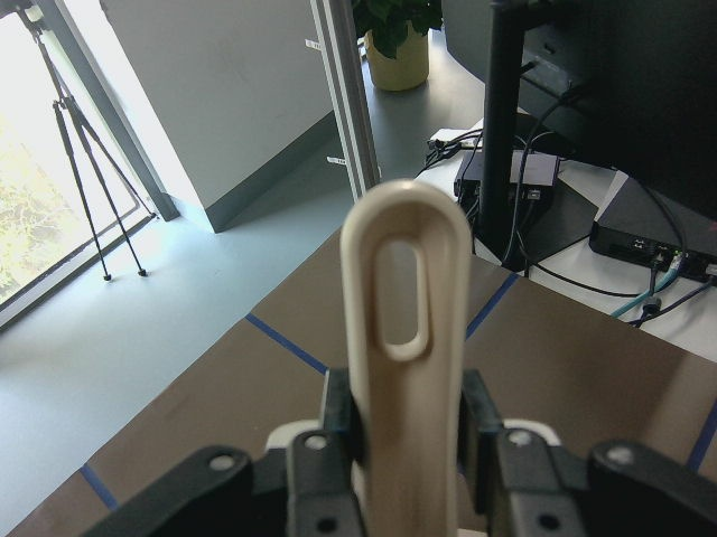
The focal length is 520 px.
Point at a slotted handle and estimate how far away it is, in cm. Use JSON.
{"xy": [404, 383], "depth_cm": 14.0}
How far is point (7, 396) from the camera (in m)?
1.62
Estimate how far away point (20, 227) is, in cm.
178.9
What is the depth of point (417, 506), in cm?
14.9
